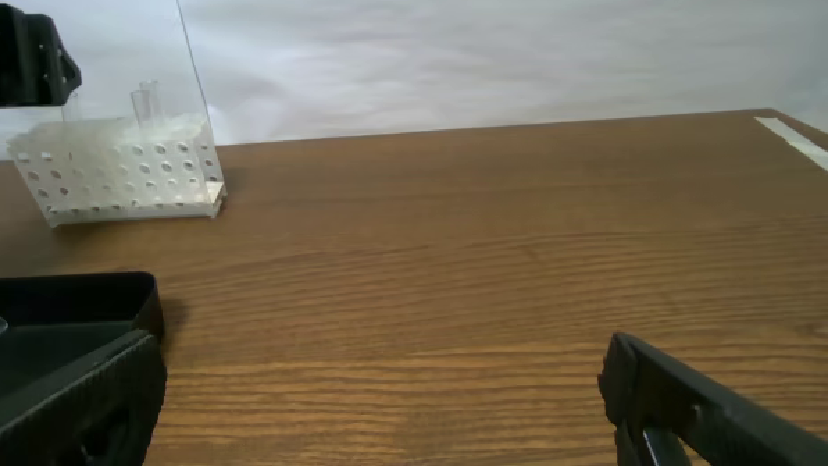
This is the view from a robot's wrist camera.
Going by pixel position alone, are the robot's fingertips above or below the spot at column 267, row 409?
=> above
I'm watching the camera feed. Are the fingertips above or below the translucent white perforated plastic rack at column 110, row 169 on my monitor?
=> below
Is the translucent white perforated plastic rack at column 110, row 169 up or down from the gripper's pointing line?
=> down
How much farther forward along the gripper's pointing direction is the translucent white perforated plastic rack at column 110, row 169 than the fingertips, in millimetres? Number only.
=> 337
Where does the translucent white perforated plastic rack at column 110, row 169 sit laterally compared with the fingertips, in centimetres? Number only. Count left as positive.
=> 27.3
